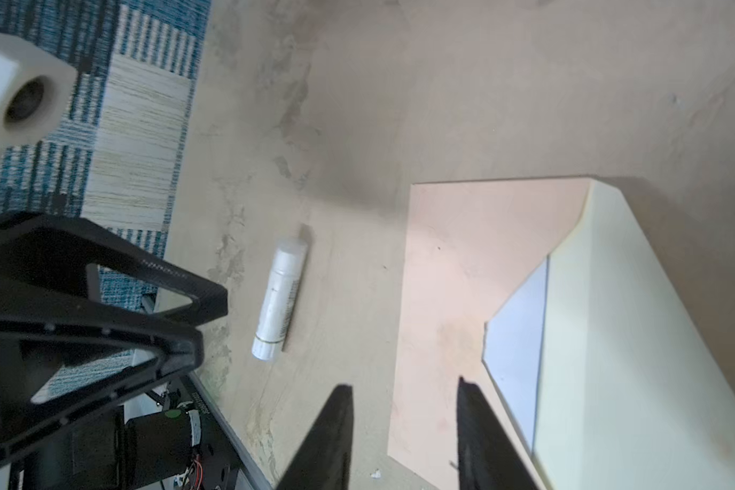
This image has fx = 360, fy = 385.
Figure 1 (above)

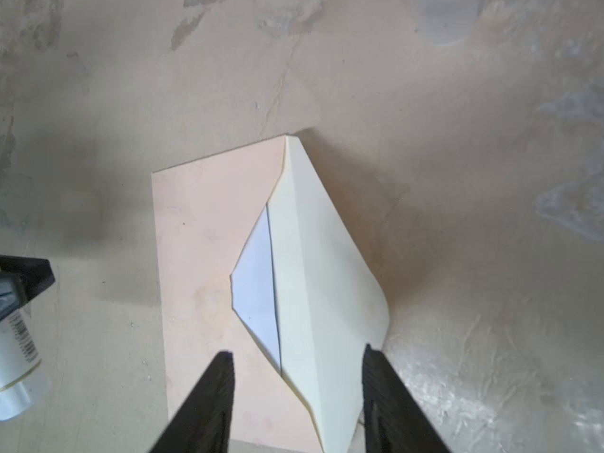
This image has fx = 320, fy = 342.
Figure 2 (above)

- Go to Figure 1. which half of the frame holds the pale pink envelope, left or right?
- right
